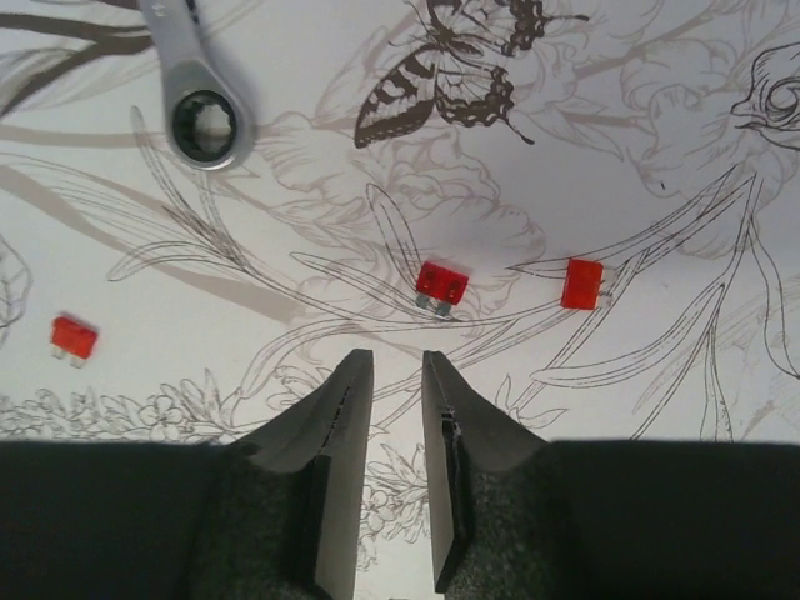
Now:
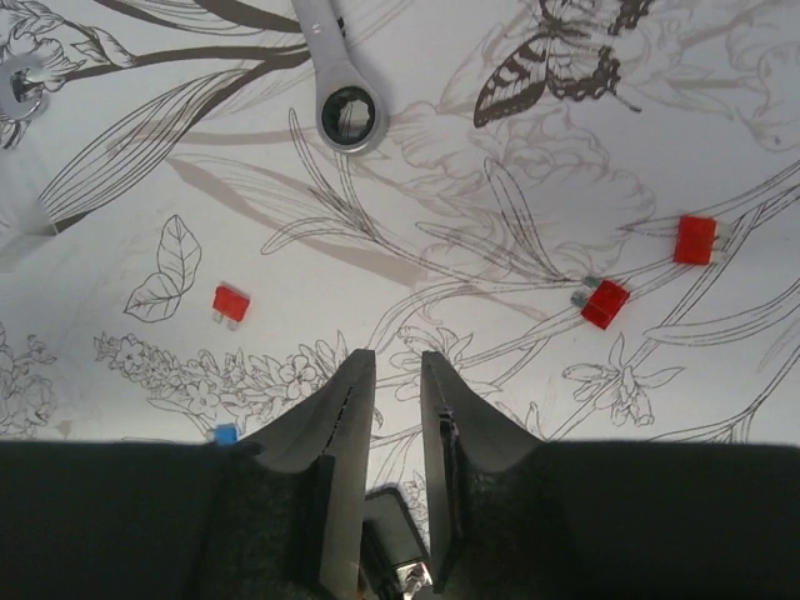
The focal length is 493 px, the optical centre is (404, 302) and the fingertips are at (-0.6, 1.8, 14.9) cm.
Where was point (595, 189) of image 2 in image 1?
[485, 225]
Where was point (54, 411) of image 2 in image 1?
out of view
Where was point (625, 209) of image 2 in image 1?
[515, 248]
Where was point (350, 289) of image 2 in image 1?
[218, 324]
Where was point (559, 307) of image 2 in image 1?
[446, 348]
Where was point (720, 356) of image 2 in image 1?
[600, 398]
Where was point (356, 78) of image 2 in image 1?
[213, 80]
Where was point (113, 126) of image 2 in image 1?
out of view
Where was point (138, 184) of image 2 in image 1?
out of view
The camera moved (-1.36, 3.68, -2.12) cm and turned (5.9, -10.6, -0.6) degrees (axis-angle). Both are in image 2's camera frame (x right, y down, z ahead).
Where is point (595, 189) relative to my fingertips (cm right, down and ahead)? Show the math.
In image 1: (485, 225)
Lens distortion: small
Corrected for the turn = (485, 225) rotated by (-5.9, 10.6, 0.6) degrees = (582, 275)
Shift in y = 275 - 189 = 86 px
Pixels from centre = 275 - 302 = -27 px
Depth = (focal length * move down - pixels from centre * move ahead) / shift = (493 * 3.68 - (-27) * (-2.12)) / 86 = (1814.24 - 57.24) / 86 = 1757 / 86 = 20.4 cm
Right of the camera = (x - centre x) * depth / focal length = (595 - 404) * 20.4 / 493 = 7.9 cm
Down from the camera = (y - centre y) * depth / focal length = (189 - 302) * 20.4 / 493 = -4.7 cm
Offset = (right, down, depth) - fingertips = (7.9, -4.7, 20.4) - (-0.6, 1.8, 14.9) = (8.5, -6.5, 5.5) cm
Is that point where the fingertips would close? no
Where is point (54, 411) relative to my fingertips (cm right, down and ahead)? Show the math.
In image 1: out of view, so can't triangulate
Depth by eye ≈ 30.1 cm
Right of the camera ≈ -21.7 cm
Down from the camera ≈ 6.8 cm
Offset = (right, down, depth) - fingertips = (-21.7, 6.8, 30.1) - (-0.6, 1.8, 14.9) = (-21.1, 5.0, 15.2) cm
Is that point where the fingertips would close? no
